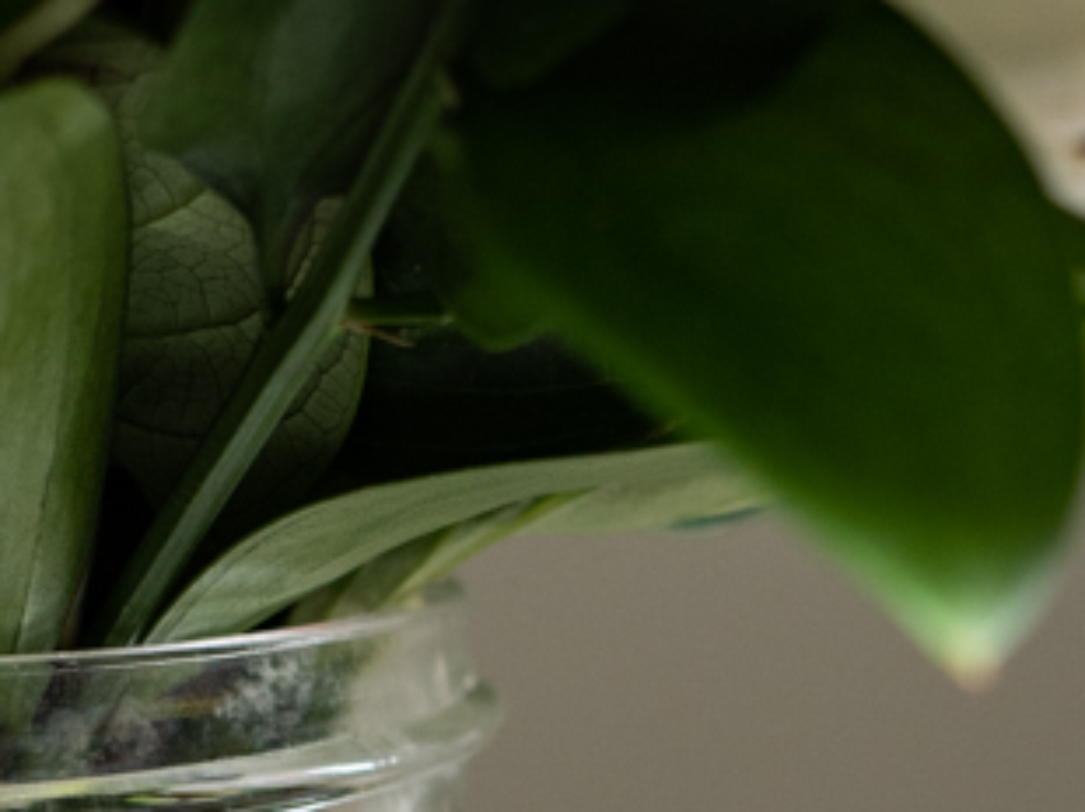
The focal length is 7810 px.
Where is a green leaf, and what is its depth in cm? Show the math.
Location: (824, 306)
Edges: (558, 78), (1069, 519)
Apparent span = sqrt((1069 - 558)**2 + (519 - 78)**2) = 675 px
Actual span ~ 3.0 cm
Distance from the camera = focal length * actual span / apparent span = 7810 * 3.0 / 675 = 34.7 cm
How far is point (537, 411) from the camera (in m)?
0.411
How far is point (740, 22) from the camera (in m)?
0.358
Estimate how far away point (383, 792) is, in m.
0.435
